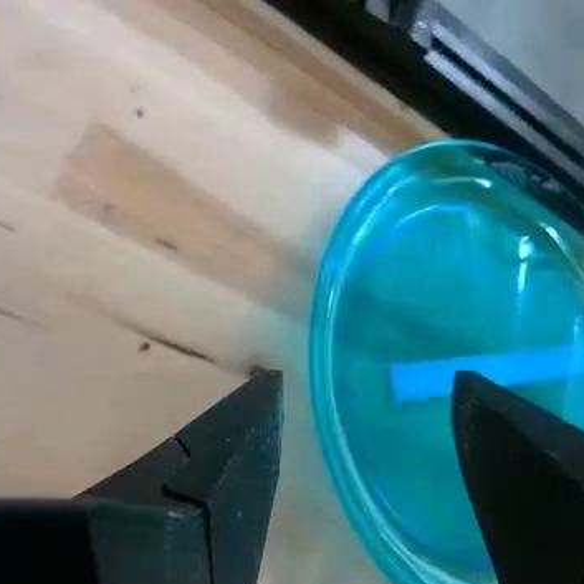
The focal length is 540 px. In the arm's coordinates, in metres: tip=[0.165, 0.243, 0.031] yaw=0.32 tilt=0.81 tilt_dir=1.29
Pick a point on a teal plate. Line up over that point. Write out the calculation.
Teal plate: at (475, 280)
Spot straight below the gripper: (286, 411)
Error right in the picture ≈ 0.073 m
Error up in the picture ≈ 0.049 m
Picture right, in the arm's axes = (cos(yaw), sin(yaw)) = (cos(0.32), sin(0.32)) = (0.949, 0.315)
Picture up, in the arm's axes = (-sin(yaw), cos(yaw)) = (-0.315, 0.949)
Move = error right * picture right + error up * picture up = 0.073 * (0.949, 0.315) + 0.049 * (-0.315, 0.949) = (0.054, 0.069) m
Target = tip + move = (0.165, 0.243) + (0.054, 0.069) = (0.219, 0.312) m
Length of the move = sqrt(0.054^2 + 0.069^2) = 0.088 m
Lined up already (within 0.02 m)? 0.088 >= 0.02, so no
